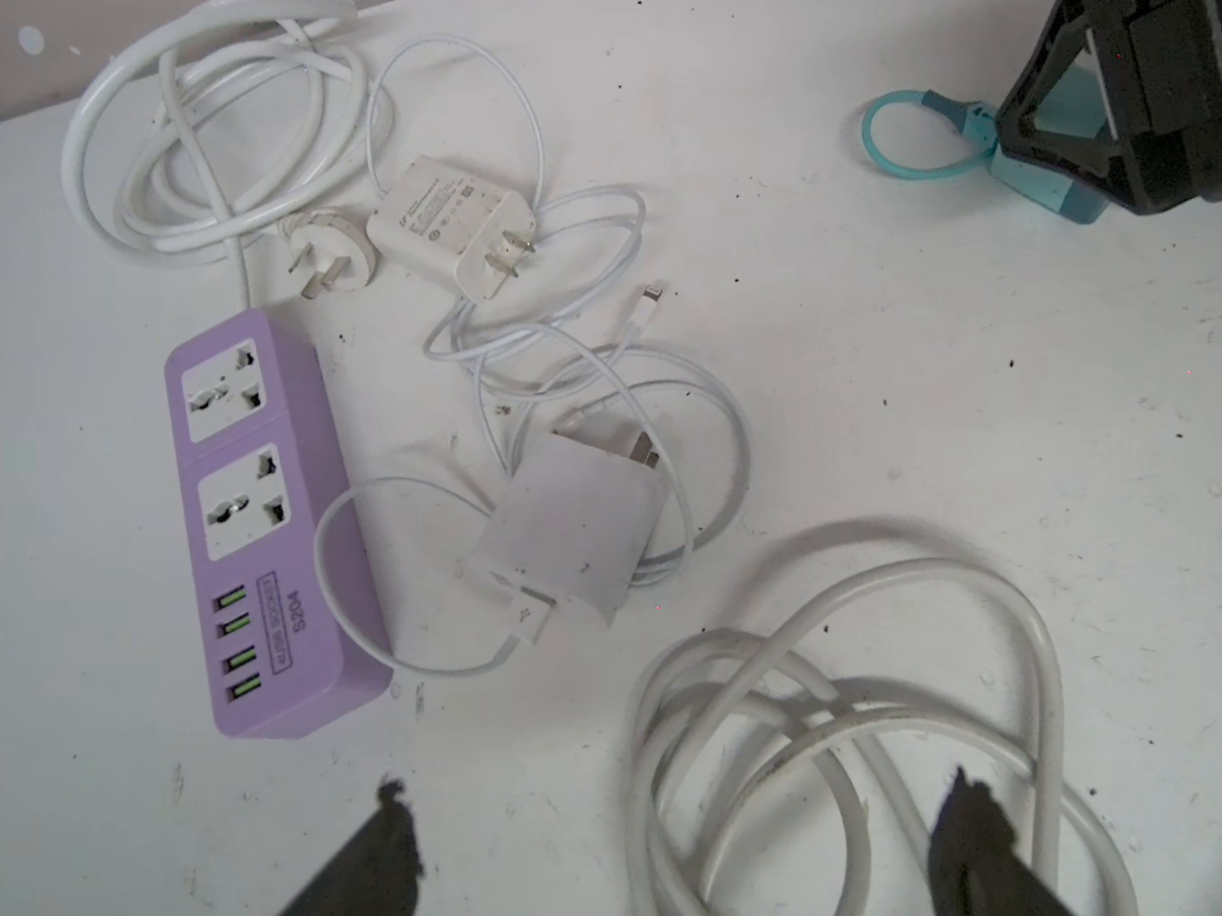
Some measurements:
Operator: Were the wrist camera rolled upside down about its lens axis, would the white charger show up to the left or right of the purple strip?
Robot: Left.
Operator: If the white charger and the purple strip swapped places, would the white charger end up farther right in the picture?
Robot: No.
